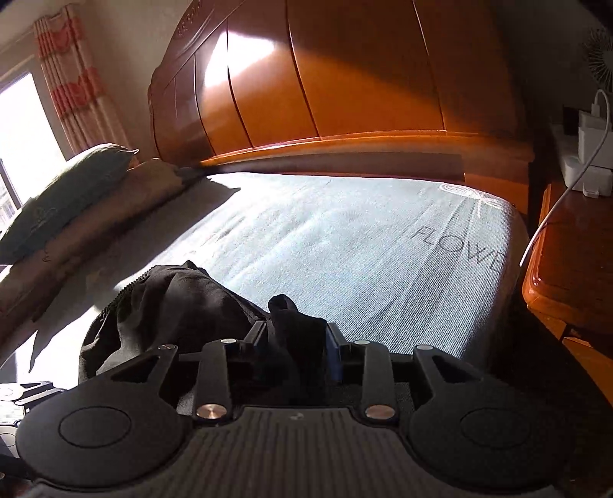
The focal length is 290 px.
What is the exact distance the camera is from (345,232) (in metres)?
0.338

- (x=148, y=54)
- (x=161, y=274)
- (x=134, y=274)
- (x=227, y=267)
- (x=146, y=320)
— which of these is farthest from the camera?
(x=148, y=54)

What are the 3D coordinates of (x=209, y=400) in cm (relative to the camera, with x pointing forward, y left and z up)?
(6.1, 2.2, -3.3)

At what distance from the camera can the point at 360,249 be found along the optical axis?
29.9 centimetres

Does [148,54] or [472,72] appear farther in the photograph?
[148,54]

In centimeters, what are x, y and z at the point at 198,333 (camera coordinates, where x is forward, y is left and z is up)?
(23.2, 8.8, -5.9)

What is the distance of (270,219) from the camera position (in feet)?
1.493

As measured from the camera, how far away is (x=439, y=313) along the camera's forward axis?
7.83 inches

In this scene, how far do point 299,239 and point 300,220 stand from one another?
5.6cm

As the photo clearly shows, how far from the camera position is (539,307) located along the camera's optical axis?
0.502 ft

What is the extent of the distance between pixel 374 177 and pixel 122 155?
0.848 m

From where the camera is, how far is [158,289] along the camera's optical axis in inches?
12.03

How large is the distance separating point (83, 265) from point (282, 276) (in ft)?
2.901

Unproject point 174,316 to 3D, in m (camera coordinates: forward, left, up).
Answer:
(0.259, 0.124, -0.052)

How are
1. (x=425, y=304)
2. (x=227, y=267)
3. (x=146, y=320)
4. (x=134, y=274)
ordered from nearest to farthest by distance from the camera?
(x=425, y=304), (x=146, y=320), (x=227, y=267), (x=134, y=274)

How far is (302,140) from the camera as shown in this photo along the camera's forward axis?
0.551 metres

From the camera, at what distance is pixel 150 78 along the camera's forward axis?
1.291 metres

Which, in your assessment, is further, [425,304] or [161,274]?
[161,274]

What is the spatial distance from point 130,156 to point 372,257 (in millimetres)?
926

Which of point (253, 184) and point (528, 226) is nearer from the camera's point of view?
point (528, 226)

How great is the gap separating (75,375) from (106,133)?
92.45 inches

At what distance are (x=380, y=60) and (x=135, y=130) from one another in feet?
7.948

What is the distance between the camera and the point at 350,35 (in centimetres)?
32.9
